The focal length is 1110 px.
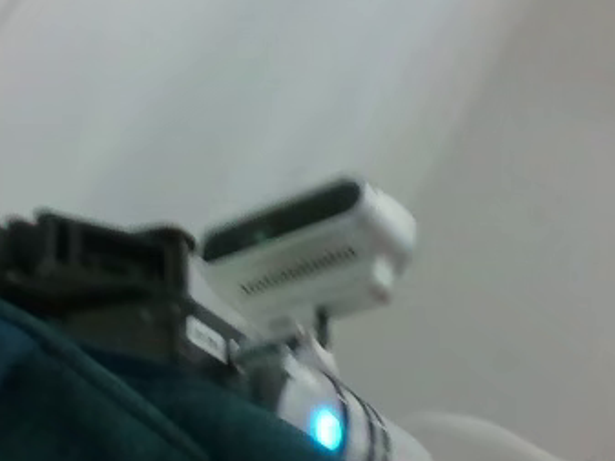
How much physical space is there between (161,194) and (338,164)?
358mm

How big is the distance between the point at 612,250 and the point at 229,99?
0.862 metres

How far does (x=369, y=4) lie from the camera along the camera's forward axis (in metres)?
1.113

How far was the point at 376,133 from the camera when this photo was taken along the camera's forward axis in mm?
1307

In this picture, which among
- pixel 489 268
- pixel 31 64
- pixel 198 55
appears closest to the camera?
pixel 31 64

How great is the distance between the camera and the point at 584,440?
1.587 meters

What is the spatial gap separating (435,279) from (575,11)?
17.90 inches

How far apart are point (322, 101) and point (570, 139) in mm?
662

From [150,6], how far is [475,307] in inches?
37.61

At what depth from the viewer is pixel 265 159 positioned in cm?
107.3

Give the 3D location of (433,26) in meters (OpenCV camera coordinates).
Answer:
(0.144, -0.235, 1.302)

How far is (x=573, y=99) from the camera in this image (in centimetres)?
168.1

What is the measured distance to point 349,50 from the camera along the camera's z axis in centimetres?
111.9

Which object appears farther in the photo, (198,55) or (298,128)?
(298,128)

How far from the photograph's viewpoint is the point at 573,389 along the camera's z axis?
1602 mm

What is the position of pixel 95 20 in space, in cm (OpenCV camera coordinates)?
(-14.1, -14.0, 73.8)

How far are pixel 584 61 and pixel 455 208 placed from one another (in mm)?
291

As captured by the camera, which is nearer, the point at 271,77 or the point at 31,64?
the point at 31,64

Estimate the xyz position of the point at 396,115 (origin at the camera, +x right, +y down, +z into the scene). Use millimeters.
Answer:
(106, -137, 1339)

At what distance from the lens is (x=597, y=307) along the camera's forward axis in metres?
1.622

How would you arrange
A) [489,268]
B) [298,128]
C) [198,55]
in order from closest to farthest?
[198,55], [298,128], [489,268]

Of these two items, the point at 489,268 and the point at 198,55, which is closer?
the point at 198,55

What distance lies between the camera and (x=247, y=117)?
99.5 cm
